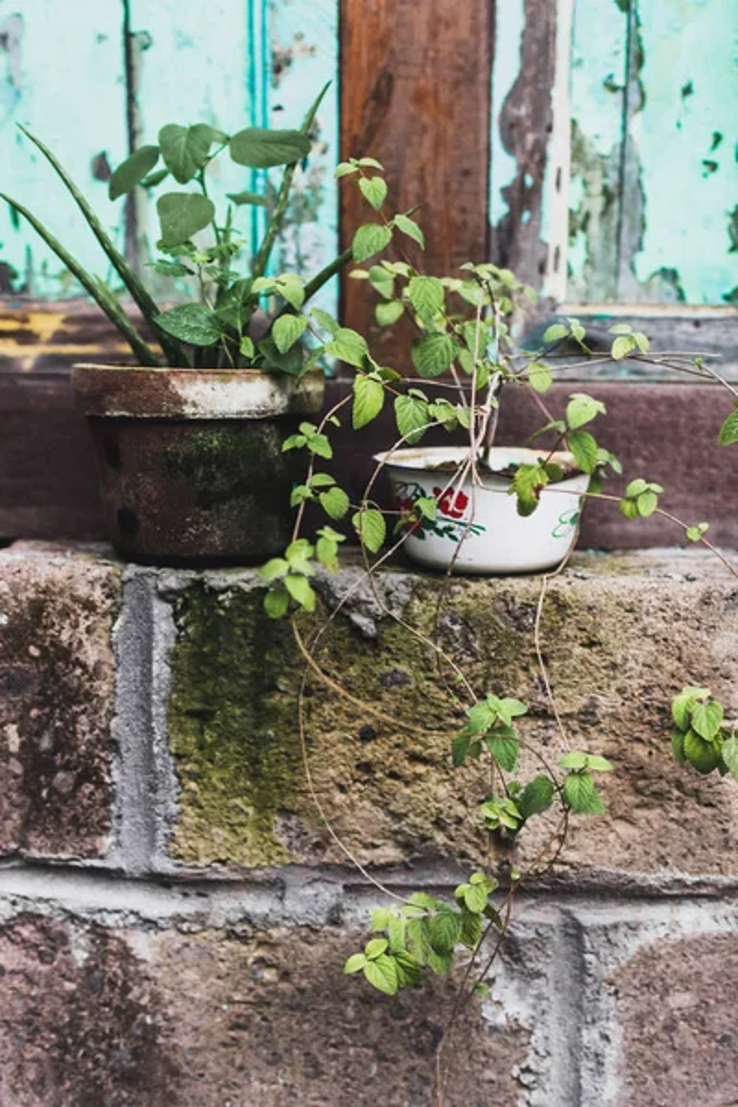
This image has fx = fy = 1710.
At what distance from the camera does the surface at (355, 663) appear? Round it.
1.3 m
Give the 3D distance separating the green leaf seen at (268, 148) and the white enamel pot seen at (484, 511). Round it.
0.3 m
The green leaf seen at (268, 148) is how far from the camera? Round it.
1.3 m
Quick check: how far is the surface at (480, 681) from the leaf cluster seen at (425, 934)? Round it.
0.2 m
